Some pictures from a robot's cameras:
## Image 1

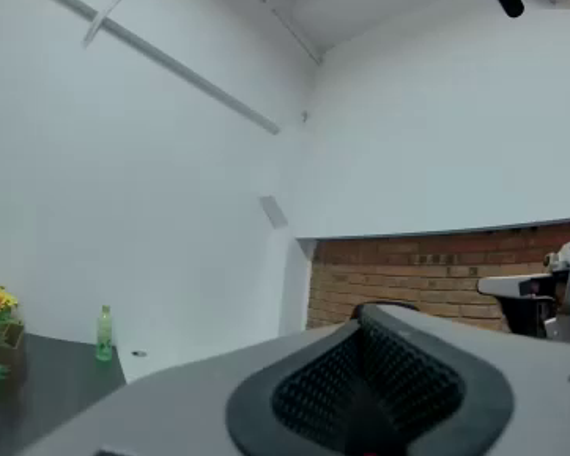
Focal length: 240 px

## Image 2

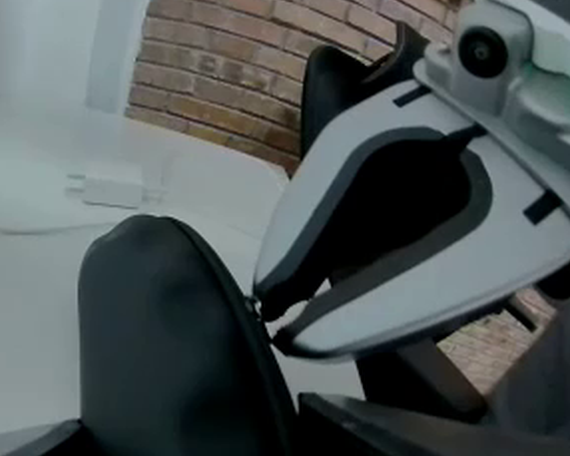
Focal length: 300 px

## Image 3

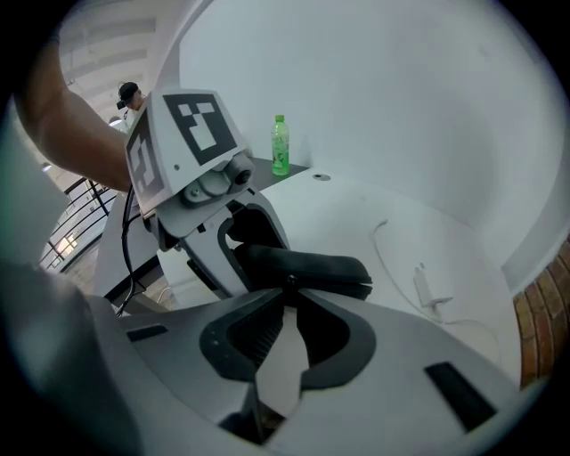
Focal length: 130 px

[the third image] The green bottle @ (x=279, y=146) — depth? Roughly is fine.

roughly 18 in

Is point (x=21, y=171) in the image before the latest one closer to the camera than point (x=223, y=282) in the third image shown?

no

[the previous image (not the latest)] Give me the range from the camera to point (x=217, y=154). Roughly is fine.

roughly 21 in

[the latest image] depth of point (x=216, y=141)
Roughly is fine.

roughly 4 in

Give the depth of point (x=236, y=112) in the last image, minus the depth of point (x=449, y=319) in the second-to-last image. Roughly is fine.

22 in

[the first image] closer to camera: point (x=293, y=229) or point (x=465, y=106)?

point (x=465, y=106)

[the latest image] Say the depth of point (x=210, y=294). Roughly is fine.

roughly 7 in

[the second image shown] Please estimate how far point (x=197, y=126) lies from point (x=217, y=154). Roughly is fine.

roughly 11 in

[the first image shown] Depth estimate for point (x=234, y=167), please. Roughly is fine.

roughly 57 in

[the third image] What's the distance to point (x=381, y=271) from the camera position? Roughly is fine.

roughly 7 in

